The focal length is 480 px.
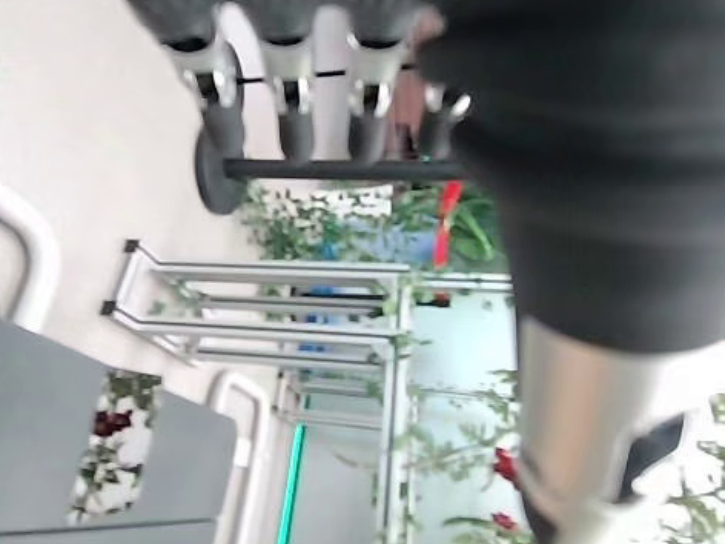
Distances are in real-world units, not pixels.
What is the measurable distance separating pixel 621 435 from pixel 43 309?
3.259 feet

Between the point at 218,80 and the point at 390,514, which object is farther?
the point at 390,514

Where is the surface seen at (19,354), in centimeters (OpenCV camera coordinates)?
(-24.8, 6.0, 35.1)

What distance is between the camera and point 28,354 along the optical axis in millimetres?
359

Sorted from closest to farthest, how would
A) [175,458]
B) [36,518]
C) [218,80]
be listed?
[218,80], [36,518], [175,458]

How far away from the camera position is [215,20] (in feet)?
0.366

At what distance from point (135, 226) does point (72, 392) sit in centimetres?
93.2

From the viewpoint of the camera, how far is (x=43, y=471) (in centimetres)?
37.6

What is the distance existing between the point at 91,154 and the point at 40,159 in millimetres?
145

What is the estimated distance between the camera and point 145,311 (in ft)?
4.121

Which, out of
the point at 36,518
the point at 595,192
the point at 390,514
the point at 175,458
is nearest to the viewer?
the point at 595,192

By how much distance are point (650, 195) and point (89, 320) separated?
47.49 inches

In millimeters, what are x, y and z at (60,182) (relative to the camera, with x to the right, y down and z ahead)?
(-607, -179, 989)

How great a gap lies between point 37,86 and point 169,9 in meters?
1.053

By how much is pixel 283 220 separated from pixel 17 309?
137.8 cm

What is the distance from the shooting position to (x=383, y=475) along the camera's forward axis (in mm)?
894

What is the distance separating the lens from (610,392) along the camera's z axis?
83mm

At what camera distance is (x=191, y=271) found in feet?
4.229

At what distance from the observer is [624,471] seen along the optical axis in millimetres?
93

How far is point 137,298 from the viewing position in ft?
3.984

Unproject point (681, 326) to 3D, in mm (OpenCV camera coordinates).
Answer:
(47, 8, 73)

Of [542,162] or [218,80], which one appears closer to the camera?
[542,162]

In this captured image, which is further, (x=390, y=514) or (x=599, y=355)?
(x=390, y=514)
